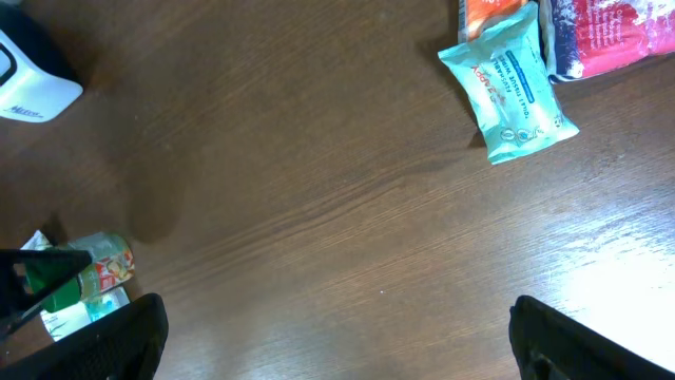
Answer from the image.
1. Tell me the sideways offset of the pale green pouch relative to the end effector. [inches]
Roughly 5.3 inches right for the pale green pouch.
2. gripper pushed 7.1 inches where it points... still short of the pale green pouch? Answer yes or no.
Yes.
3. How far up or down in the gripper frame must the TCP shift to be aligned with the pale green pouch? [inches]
You need 1.9 inches up.
